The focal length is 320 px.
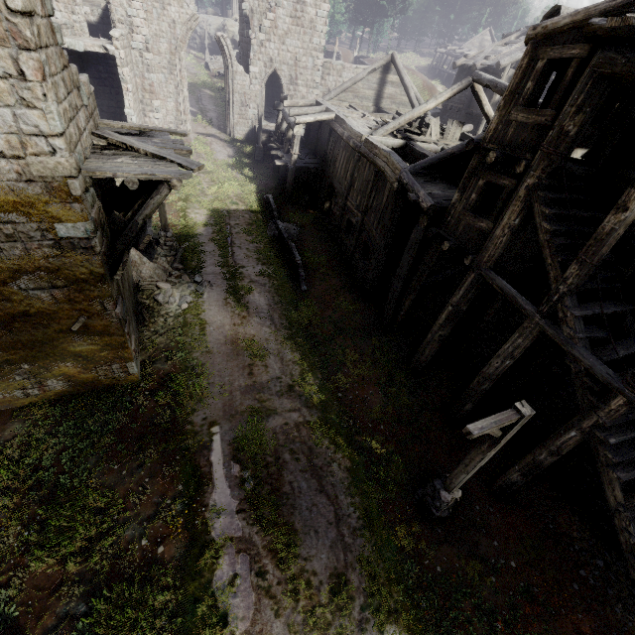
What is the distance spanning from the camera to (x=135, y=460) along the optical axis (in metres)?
8.80

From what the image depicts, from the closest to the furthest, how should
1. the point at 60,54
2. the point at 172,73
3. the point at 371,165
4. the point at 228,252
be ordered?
1. the point at 60,54
2. the point at 371,165
3. the point at 228,252
4. the point at 172,73

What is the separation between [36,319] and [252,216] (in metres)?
13.4

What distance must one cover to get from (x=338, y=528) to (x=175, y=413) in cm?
583

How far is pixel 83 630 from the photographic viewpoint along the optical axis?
6.48m

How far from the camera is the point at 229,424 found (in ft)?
32.2

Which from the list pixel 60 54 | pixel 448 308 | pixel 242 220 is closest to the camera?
pixel 60 54

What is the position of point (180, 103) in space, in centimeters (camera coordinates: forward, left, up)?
(2531, 1096, 1705)

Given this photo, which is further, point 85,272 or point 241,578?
point 85,272

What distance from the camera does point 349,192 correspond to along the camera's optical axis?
17.1 m

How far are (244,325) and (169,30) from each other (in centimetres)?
2425

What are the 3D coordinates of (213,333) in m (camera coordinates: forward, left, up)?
(12.30, 4.02, -0.63)

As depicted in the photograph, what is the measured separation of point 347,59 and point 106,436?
5789 centimetres

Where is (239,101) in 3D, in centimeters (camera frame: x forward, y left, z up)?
(2672, 655, 1816)

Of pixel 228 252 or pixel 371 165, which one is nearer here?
pixel 371 165

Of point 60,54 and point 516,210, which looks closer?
point 60,54

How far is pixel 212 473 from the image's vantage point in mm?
8742

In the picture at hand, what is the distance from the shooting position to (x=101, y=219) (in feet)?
27.3

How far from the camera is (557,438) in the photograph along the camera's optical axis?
25.5ft

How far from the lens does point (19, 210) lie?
21.0ft

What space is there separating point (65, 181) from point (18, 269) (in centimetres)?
241

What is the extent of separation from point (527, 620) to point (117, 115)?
35.0 m

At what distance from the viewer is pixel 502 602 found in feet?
25.4
